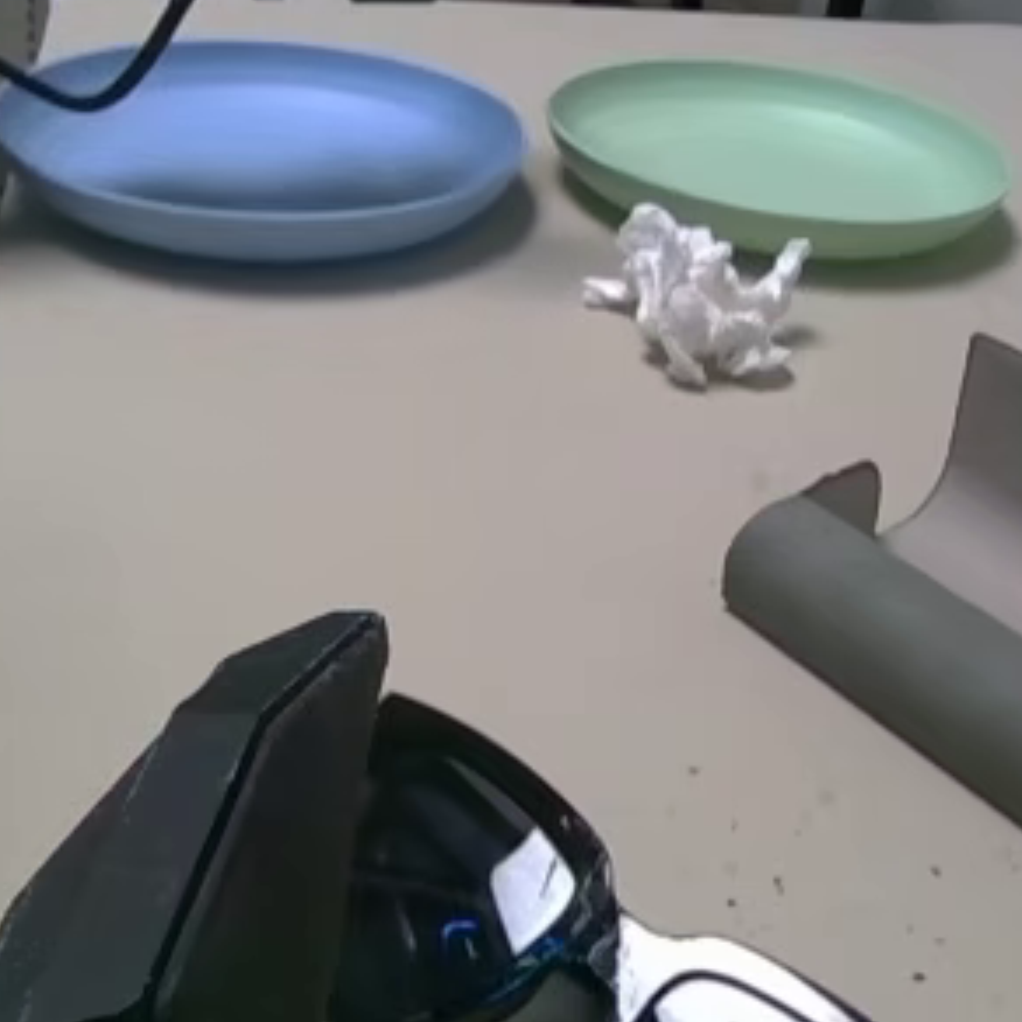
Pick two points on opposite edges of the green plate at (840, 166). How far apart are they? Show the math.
Real span ≈ 17.8 cm
Opposite edges: (558, 137), (1010, 184)
Apparent span = √((1010 − 558)² + (184 − 137)²) = 454 px
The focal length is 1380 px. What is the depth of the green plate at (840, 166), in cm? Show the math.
Depth = focal length × real span ÷ apparent span = 1380 × 17.8 ÷ 454 = 54.1 cm
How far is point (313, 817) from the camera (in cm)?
10.4
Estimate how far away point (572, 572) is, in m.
0.324
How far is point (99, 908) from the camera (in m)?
0.082
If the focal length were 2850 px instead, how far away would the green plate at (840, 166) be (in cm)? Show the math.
Depth = focal length × real span ÷ apparent span = 2850 × 17.8 ÷ 454 = 111.7 cm
